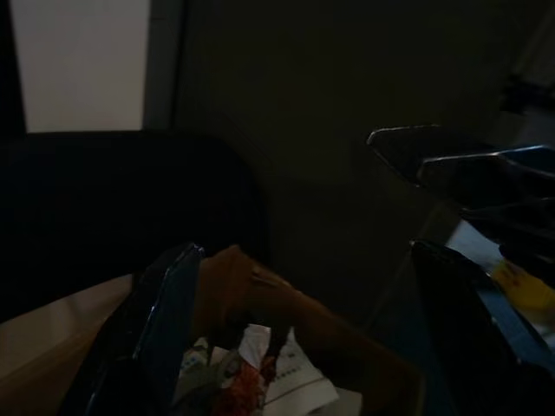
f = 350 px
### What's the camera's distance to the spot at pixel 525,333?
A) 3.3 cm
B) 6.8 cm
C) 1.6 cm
B

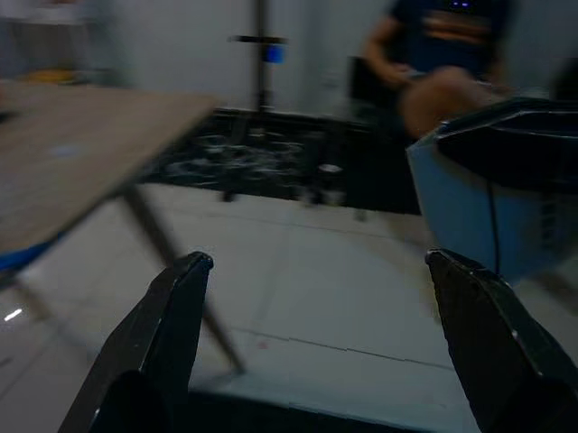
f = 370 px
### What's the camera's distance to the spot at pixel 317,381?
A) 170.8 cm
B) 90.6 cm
B

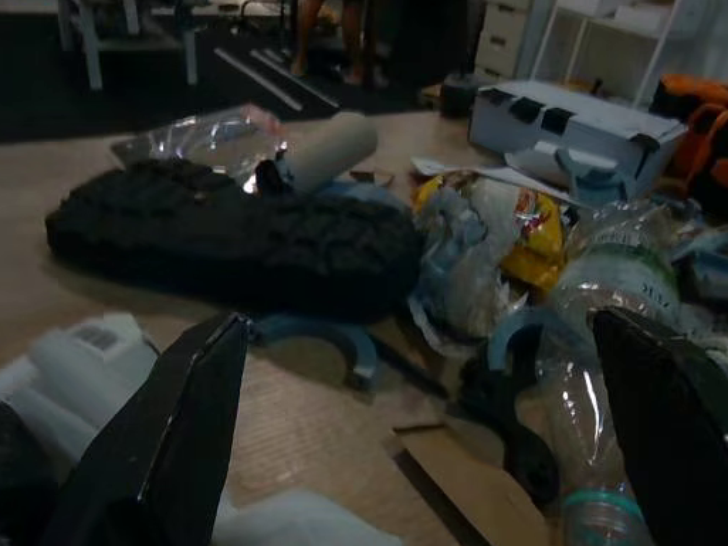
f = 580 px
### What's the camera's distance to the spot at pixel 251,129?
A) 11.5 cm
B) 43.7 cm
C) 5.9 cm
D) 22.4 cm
B

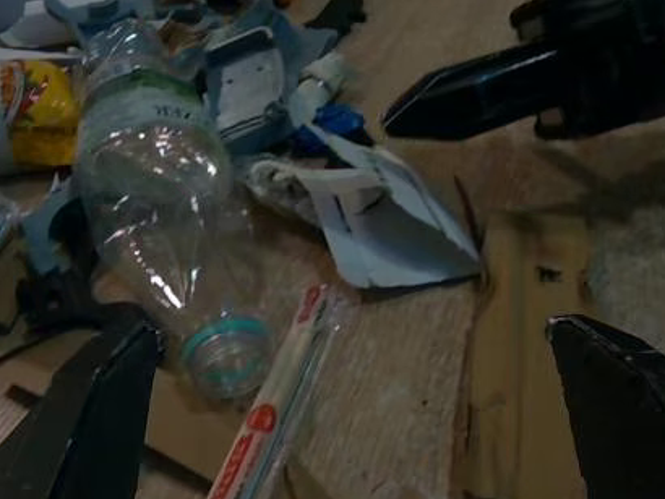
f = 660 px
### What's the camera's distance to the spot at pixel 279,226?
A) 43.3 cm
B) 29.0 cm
B

